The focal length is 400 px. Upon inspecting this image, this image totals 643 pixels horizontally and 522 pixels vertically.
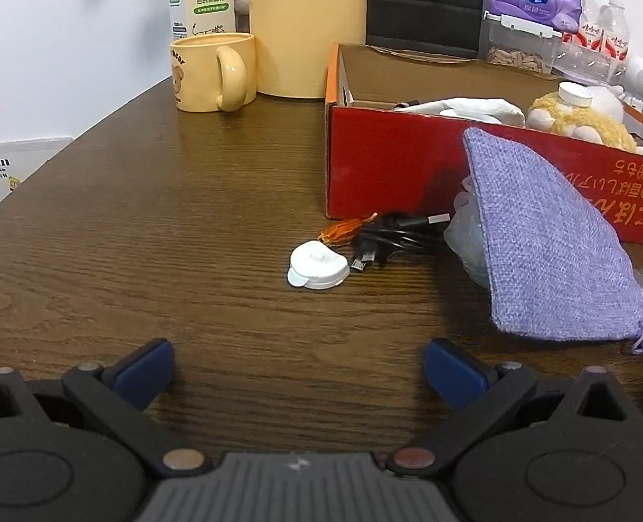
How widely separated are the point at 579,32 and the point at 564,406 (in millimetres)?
685

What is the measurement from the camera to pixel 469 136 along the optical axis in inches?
6.48

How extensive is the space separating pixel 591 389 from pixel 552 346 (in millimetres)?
96

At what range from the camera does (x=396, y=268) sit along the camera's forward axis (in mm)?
204

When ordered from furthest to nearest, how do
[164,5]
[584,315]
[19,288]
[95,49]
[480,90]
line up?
[95,49]
[164,5]
[480,90]
[19,288]
[584,315]

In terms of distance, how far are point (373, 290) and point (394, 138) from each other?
79mm

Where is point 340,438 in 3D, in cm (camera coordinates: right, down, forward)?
(0.7, 6.4, 13.1)

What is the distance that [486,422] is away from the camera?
7.2 centimetres

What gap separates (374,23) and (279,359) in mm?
502

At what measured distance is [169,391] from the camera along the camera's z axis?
142 mm

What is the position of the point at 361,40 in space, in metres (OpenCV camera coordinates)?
(0.051, -0.259, 0.411)

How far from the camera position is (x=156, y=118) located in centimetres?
38.1

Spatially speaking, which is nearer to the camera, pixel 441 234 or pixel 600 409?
pixel 600 409

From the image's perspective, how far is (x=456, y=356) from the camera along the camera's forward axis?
119 millimetres

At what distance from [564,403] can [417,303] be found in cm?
11.2

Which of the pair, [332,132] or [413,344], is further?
[332,132]

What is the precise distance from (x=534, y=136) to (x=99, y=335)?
0.244 m

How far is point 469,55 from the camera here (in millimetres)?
482

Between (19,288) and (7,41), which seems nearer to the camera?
(19,288)

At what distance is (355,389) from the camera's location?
0.485 feet

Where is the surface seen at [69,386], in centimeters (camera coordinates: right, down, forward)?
(-6.0, 3.1, 7.7)

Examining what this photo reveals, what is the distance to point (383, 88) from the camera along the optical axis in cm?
38.7

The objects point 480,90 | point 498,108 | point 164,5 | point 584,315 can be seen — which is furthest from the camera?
point 164,5
